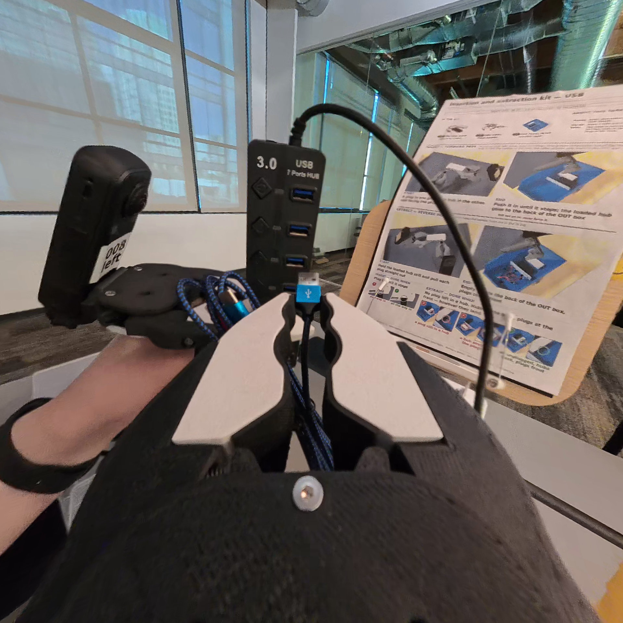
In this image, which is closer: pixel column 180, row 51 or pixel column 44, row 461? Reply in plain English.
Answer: Between pixel column 44, row 461 and pixel column 180, row 51, the nearer to the camera turns out to be pixel column 44, row 461.
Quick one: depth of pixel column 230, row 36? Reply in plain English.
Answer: The distance from the camera to pixel column 230, row 36 is 2.63 metres.
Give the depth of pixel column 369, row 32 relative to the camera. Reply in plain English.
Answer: The range from the camera to pixel column 369, row 32 is 2.34 metres.
